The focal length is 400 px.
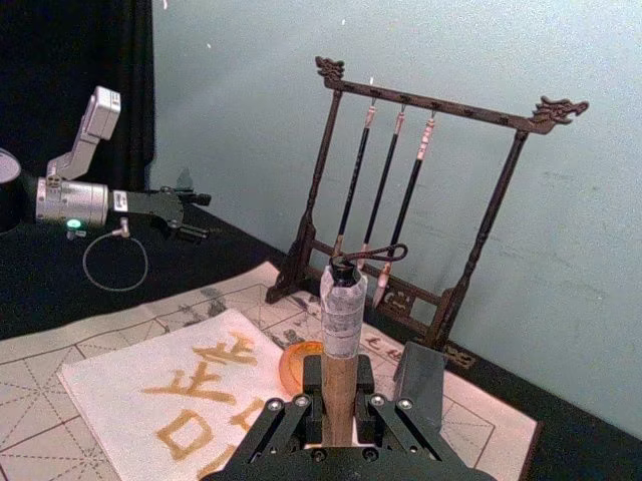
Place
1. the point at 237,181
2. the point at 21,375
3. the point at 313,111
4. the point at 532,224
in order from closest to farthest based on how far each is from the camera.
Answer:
the point at 21,375
the point at 532,224
the point at 313,111
the point at 237,181

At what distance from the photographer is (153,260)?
0.685 meters

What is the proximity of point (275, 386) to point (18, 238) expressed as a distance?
0.525 m

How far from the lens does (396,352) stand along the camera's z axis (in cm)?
56.8

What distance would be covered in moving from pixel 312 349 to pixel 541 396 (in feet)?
1.079

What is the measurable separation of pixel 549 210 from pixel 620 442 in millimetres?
303

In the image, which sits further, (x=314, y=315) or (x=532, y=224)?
(x=314, y=315)

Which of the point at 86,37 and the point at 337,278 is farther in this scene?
the point at 86,37

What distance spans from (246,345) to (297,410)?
1.301 ft

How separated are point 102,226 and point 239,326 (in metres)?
0.218

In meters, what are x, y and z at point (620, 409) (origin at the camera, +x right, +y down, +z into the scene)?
(0.397, 0.222, 0.515)

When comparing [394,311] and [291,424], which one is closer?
[291,424]

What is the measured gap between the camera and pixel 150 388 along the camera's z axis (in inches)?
16.27

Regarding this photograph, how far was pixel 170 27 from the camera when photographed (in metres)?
0.942

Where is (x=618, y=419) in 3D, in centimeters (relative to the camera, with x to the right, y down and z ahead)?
(39.7, 23.7, 51.8)

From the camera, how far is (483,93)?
553 mm

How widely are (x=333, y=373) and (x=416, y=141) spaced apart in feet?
1.804

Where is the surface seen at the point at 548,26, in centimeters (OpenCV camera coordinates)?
(28.9, -27.1, 49.3)

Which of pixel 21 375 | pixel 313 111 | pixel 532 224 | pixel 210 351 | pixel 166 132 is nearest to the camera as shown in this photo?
pixel 21 375

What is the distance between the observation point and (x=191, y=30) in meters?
0.899

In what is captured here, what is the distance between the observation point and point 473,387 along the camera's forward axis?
52.9cm

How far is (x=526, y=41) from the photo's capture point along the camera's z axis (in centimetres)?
51.0

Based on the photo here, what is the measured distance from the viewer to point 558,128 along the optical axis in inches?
19.91
